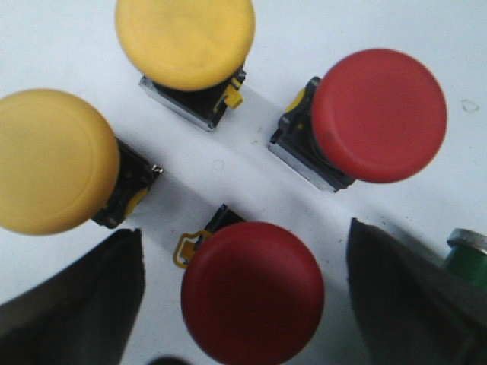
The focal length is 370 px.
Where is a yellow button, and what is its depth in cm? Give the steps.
Position in the image: (59, 159)
Edge pixels: (59, 91), (59, 231)
Size in pixels = 231 - 91 = 140 px
Real size ≈ 3.6 cm
Distance from the camera = focal length * real size / size in pixels = 370 * 3.6 / 140 = 9.5 cm
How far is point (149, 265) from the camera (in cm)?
16.9
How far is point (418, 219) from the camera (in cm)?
17.9
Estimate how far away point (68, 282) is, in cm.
8.0
